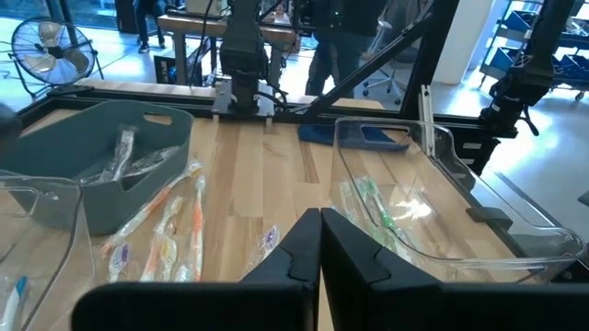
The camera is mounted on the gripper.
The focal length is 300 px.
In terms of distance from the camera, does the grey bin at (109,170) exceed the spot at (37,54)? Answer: no
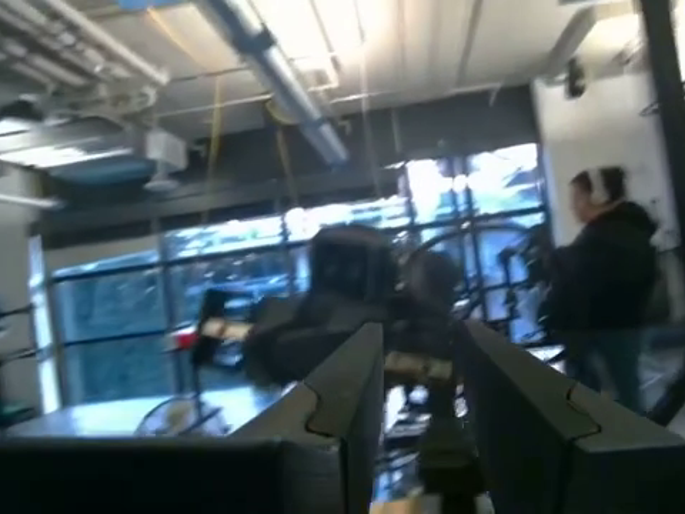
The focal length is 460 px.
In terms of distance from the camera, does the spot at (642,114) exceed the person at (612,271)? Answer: yes
